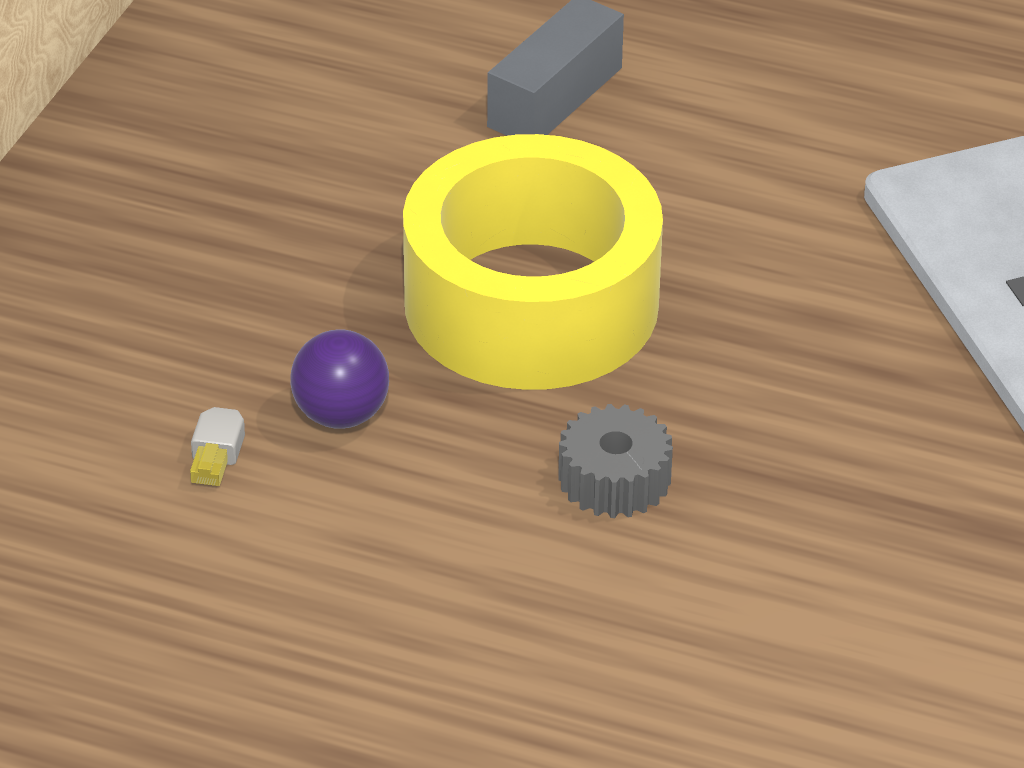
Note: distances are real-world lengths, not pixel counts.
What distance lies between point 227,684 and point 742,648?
0.196m

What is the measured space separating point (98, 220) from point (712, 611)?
13.53 inches

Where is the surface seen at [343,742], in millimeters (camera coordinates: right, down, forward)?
(-62, 133, 1340)

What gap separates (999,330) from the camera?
1492mm

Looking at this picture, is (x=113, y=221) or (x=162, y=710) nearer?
(x=162, y=710)

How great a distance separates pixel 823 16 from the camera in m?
1.669

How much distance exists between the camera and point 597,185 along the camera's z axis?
1511 millimetres

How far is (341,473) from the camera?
1.444 metres

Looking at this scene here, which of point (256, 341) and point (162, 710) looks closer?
point (162, 710)

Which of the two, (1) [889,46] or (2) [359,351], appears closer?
(2) [359,351]

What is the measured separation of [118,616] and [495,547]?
149mm

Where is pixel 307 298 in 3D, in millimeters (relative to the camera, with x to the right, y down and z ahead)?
(-86, -36, 1522)

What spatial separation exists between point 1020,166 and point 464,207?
0.812 ft

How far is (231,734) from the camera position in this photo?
1.342 metres

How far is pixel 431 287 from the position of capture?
1469 mm

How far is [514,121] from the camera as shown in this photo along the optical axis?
1593 millimetres

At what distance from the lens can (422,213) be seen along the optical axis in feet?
4.883
